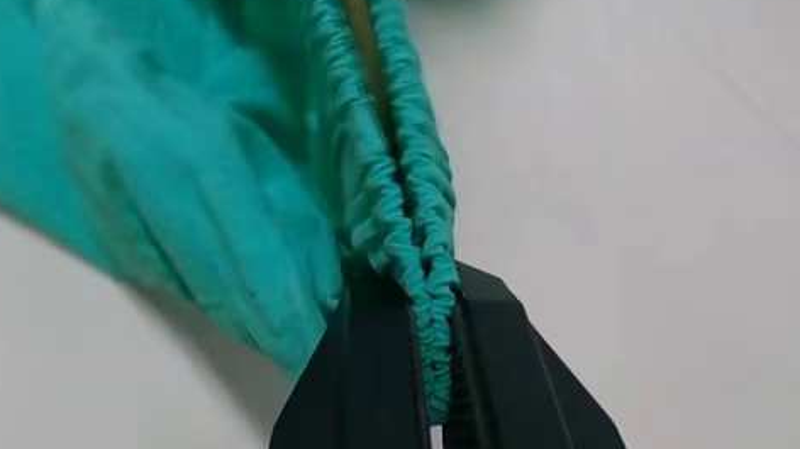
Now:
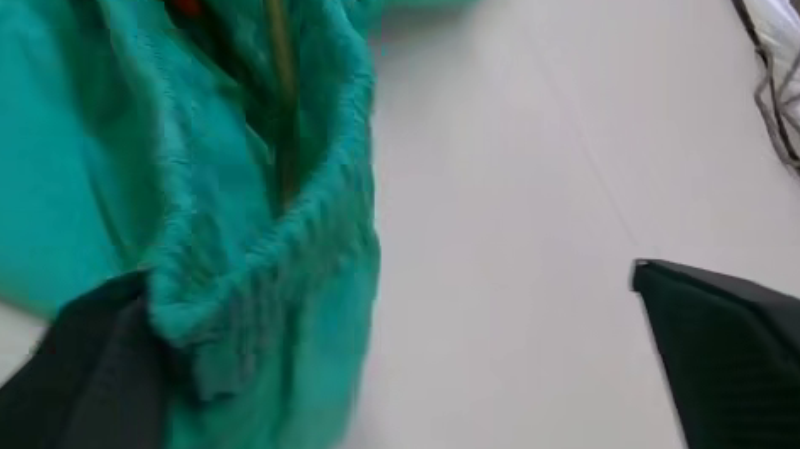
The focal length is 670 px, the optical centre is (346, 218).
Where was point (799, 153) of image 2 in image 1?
out of view
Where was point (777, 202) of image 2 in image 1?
out of view
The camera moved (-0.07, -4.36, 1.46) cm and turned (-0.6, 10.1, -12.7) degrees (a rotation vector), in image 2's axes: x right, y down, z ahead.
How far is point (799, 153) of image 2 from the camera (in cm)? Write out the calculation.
Same point in image 1: out of view, so can't triangulate
Estimated depth ≈ 45.5 cm
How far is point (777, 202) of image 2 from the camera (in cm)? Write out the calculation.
Same point in image 1: out of view, so can't triangulate
Estimated depth ≈ 43.2 cm
